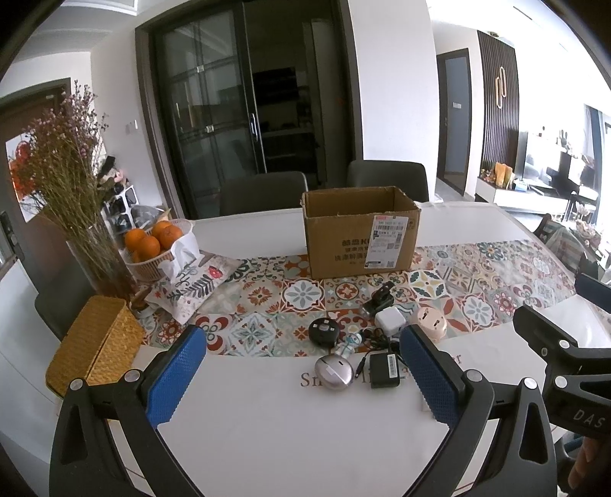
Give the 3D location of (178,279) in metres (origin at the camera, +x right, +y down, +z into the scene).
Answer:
(-0.268, 0.042, 0.457)

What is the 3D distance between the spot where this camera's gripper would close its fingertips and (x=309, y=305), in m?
0.338

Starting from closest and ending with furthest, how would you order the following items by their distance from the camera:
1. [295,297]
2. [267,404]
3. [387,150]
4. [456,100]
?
[267,404] < [295,297] < [387,150] < [456,100]

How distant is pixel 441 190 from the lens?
2821 millimetres

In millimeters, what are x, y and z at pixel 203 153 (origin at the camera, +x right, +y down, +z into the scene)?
(-773, -827, 1575)

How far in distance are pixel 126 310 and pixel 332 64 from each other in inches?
72.44

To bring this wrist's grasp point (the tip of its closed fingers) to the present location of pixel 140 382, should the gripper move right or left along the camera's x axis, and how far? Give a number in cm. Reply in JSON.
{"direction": "left", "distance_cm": 5.9}

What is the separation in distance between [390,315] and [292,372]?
0.193m

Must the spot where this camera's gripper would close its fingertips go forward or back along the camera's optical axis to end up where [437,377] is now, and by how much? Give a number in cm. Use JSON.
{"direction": "back", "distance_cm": 6.1}

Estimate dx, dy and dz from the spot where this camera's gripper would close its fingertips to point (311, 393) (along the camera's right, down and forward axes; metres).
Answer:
(0.013, 0.166, 0.184)

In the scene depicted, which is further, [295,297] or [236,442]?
[295,297]

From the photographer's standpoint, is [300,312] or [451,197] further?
[451,197]

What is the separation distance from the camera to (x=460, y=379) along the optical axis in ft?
0.204

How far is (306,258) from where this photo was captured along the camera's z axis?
0.591 metres

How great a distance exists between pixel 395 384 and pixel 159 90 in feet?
7.039

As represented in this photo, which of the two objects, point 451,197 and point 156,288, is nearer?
point 156,288

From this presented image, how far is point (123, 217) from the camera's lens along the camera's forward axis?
1.528 meters

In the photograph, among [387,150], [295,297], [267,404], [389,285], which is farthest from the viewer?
[387,150]

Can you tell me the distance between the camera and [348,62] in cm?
109.7

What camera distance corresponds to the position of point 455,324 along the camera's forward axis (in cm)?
36.9

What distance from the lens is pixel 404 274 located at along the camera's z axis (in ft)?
1.644

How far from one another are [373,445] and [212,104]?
1.930 m

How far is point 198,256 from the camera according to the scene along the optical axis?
0.510 meters

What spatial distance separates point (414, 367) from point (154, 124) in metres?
2.022

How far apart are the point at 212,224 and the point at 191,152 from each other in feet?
3.806

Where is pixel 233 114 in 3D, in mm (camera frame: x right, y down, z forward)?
(-502, -1046, 1403)

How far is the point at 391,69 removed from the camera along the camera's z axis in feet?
3.568
